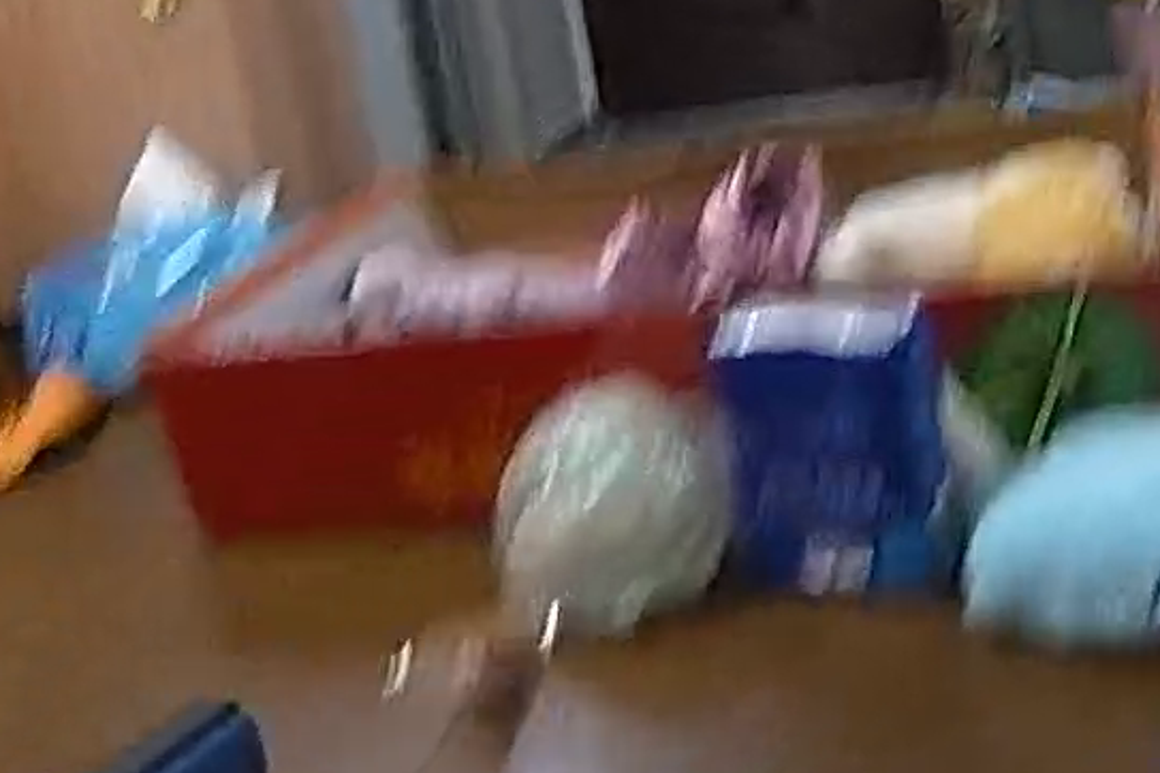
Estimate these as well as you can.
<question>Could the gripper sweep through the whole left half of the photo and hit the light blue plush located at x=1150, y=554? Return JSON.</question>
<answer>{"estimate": "no"}</answer>
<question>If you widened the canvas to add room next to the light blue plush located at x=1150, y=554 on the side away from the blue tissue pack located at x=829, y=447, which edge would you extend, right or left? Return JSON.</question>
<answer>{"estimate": "right"}</answer>
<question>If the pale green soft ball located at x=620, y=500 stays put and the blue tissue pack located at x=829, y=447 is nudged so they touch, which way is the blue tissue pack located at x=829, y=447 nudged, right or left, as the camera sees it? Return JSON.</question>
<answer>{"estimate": "left"}</answer>
